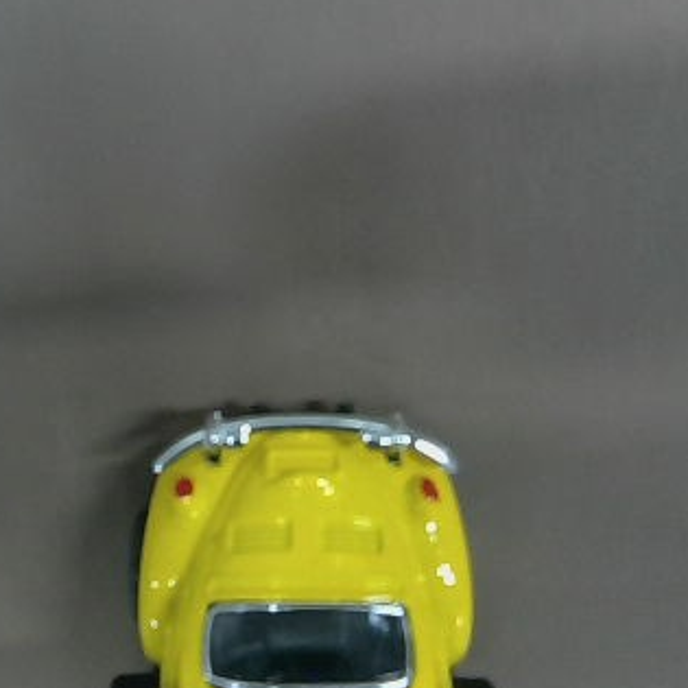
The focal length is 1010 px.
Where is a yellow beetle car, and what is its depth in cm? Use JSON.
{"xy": [304, 590], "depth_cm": 12.8}
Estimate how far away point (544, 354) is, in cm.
14.3
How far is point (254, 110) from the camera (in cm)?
13.5
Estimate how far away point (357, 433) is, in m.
0.144
